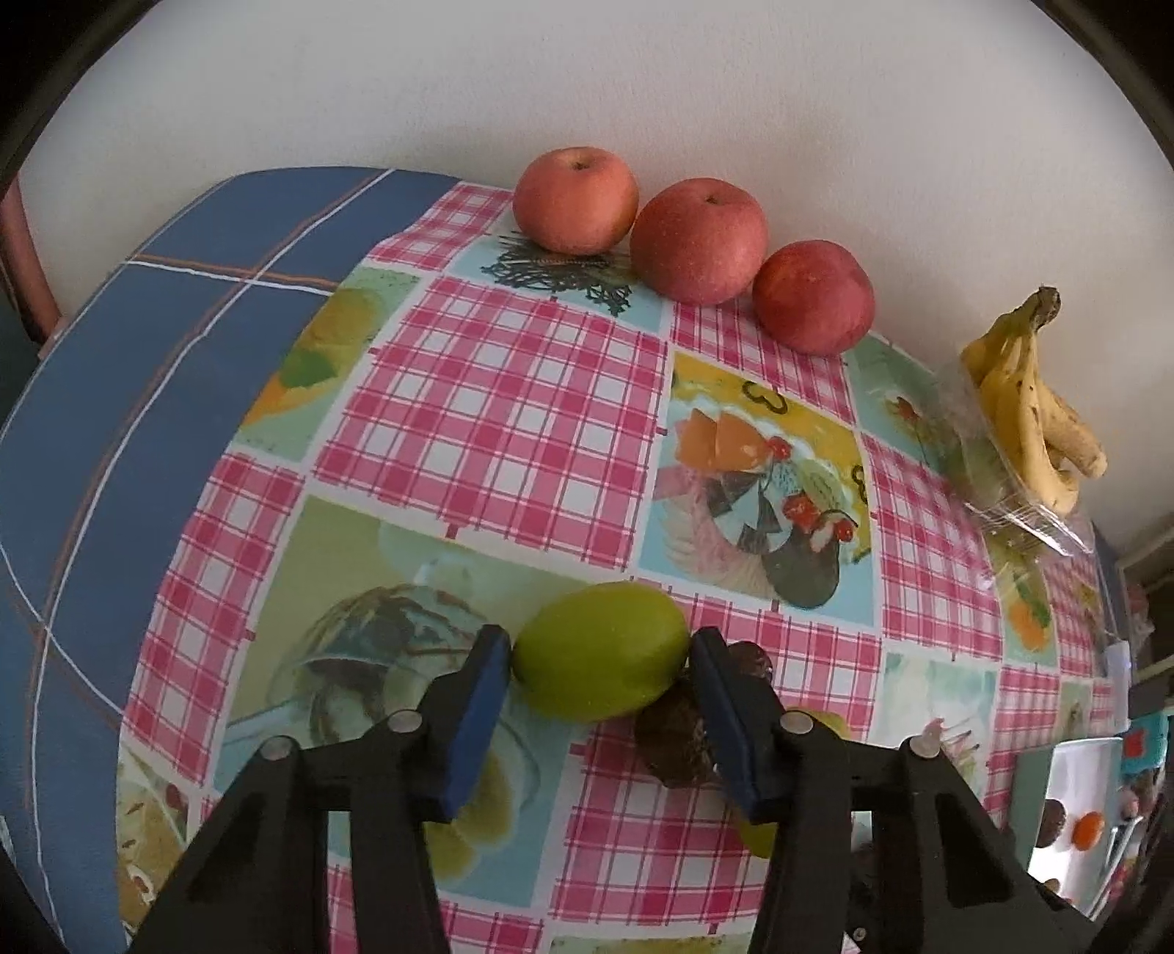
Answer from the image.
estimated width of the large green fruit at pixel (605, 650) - 1.9 inches
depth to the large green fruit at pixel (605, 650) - 4.3 inches
